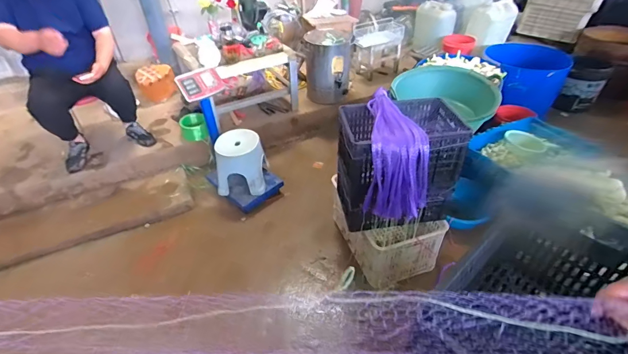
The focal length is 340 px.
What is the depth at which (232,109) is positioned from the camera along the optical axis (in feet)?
7.75

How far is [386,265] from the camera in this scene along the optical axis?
55.80 inches

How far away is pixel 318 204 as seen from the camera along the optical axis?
196.1cm

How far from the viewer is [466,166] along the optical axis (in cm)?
206.7

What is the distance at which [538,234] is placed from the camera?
792 mm

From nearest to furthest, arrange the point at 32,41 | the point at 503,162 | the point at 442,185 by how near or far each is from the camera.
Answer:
the point at 442,185, the point at 32,41, the point at 503,162

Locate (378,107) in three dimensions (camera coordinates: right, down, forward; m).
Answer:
(0.256, -0.277, 1.334)

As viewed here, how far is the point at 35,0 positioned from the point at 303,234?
1.88 m

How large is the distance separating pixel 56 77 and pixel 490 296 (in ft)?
7.42

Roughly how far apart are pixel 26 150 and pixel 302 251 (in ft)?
6.17

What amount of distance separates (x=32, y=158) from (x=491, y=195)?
2.80m

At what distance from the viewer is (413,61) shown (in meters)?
2.72

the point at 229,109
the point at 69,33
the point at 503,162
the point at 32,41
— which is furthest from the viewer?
the point at 229,109

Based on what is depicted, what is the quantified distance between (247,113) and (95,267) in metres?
1.30

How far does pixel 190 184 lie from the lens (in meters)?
2.11

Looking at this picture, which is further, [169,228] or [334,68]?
[334,68]

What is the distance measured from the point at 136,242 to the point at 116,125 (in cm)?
90.0

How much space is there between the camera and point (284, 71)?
2802 millimetres

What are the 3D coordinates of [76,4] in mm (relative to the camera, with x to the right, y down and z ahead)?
(-1281, -929, 1810)

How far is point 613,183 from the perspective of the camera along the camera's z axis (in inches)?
60.96

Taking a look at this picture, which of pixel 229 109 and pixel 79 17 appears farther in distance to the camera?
pixel 229 109

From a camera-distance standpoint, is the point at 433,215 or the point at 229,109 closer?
the point at 433,215

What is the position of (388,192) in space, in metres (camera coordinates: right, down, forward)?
(0.275, 0.058, 1.245)
